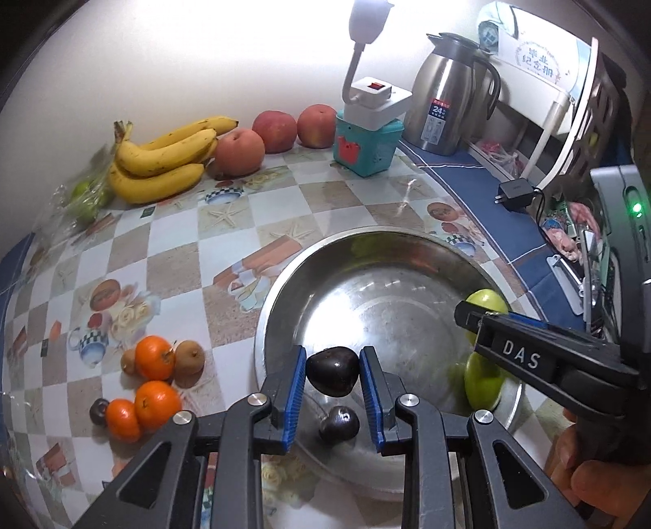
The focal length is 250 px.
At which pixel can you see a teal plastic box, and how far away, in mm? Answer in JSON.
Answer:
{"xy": [366, 147], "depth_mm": 293}

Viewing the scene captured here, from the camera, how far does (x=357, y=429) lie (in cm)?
15.4

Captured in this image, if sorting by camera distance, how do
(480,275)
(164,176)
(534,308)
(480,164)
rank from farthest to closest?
1. (480,164)
2. (164,176)
3. (534,308)
4. (480,275)

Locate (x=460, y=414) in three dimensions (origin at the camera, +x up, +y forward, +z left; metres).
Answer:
(-0.111, 0.176, -0.113)

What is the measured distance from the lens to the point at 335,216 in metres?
0.281

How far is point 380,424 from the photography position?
0.069 m

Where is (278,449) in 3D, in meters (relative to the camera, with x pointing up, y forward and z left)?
(-0.049, 0.063, 0.016)

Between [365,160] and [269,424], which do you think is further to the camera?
[365,160]

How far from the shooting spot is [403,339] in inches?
8.29

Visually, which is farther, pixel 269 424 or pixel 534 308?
pixel 534 308

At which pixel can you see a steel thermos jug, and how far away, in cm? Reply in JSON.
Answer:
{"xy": [444, 94], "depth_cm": 32.9}

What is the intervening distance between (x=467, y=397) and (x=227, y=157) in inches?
15.24

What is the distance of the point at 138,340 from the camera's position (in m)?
0.181

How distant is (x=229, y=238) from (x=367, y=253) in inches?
5.74

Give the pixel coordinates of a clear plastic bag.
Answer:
(84, 200)

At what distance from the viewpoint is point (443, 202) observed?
1.071 ft

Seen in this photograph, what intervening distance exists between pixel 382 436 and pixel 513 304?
27.2 centimetres

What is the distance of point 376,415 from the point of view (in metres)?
0.072

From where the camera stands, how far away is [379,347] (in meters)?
0.205

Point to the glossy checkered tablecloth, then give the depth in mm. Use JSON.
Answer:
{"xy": [171, 261], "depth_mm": 228}

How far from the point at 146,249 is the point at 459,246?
0.379 meters
